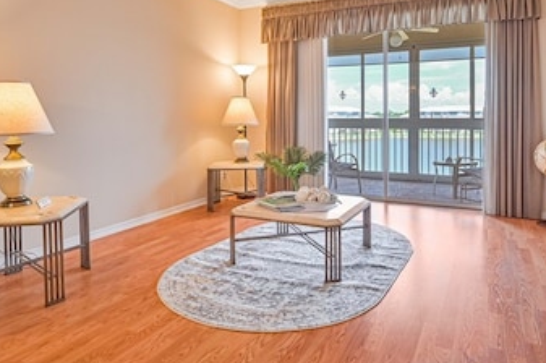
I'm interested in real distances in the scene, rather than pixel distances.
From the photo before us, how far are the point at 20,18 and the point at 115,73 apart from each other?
3.10ft

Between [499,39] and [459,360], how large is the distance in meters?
3.54

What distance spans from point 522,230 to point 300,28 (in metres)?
3.35

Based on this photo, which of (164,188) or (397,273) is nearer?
(397,273)

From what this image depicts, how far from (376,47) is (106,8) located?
338cm

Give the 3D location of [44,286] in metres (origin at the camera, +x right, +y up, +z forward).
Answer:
(-1.44, -0.63, 2.81)

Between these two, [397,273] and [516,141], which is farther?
[516,141]

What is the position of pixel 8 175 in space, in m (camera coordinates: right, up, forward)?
(-1.68, 0.06, 2.74)

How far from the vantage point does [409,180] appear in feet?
19.2

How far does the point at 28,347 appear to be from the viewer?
7.27ft

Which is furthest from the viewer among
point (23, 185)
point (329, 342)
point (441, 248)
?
point (441, 248)

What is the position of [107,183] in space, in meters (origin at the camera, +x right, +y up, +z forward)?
(-1.51, 0.01, 3.94)

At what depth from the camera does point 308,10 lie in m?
5.11

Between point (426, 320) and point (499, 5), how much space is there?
3.46m

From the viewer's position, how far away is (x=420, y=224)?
4267 millimetres

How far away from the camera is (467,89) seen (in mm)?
4994

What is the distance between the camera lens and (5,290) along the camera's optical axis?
287cm

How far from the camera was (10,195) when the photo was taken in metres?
2.79

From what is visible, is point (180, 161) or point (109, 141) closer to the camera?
point (109, 141)

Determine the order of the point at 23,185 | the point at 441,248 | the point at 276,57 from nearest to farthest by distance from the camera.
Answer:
the point at 23,185, the point at 441,248, the point at 276,57

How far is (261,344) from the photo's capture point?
2.20m

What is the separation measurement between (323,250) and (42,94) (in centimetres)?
248

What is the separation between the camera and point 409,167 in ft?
19.0
